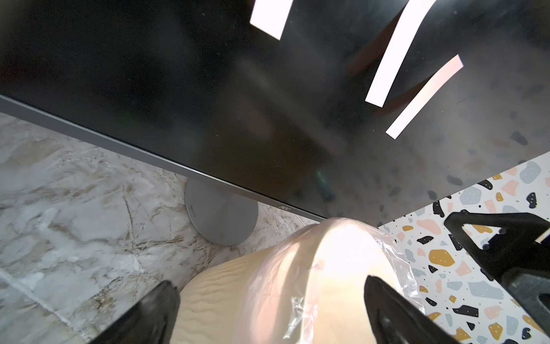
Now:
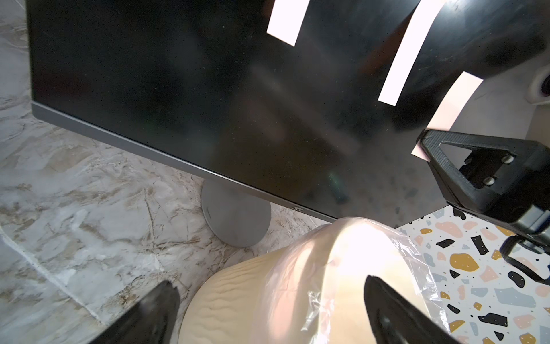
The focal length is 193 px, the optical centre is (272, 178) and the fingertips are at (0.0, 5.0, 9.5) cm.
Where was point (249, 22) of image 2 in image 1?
[231, 11]
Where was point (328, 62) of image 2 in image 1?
[316, 59]
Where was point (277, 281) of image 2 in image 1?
[261, 284]
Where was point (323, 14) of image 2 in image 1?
[311, 7]
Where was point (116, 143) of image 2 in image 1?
[89, 138]
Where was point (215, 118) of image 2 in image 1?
[198, 114]
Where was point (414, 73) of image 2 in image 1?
[401, 74]
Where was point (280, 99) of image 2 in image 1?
[267, 95]
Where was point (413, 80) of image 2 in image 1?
[400, 82]
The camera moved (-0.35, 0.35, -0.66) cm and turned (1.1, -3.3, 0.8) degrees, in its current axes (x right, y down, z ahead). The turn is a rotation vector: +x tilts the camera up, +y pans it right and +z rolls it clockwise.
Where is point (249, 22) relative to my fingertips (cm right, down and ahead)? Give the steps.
Same point in image 1: (231, 11)
Lens distortion: small
With the camera's turn undone = (231, 11) rotated by (-1.1, 3.3, -0.8) degrees = (241, 20)
Disparity in x = 241 - 249 = -8 px, too small to triangulate
Depth by eye: about 12.9 cm
Right of the camera: about -1.5 cm
Down from the camera: about -9.8 cm
From the fingertips = (right, down, depth) - fingertips = (-1.5, -9.8, 12.9) - (0.0, 5.0, 9.5) = (-1.5, -14.8, 3.4) cm
Between the fingers? no
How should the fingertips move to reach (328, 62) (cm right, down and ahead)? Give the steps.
Same point in image 1: (316, 59)
Lens distortion: small
With the camera's turn undone = (316, 59) rotated by (-1.1, 3.3, -0.8) degrees = (326, 62)
Disparity in x = 326 - 328 = -2 px, too small to triangulate
Depth by eye: about 15.5 cm
Right of the camera: about 4.5 cm
Down from the camera: about -8.7 cm
From the fingertips = (right, down, depth) - fingertips = (4.5, -8.7, 15.5) - (0.0, 5.0, 9.5) = (4.5, -13.7, 6.0) cm
Between the fingers? no
